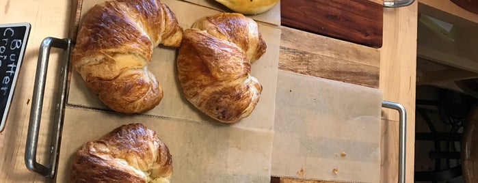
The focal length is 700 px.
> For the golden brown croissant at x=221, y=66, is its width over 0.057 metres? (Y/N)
Y
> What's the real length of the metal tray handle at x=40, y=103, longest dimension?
approx. 0.151 metres
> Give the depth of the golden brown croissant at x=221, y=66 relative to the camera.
approx. 0.846 metres
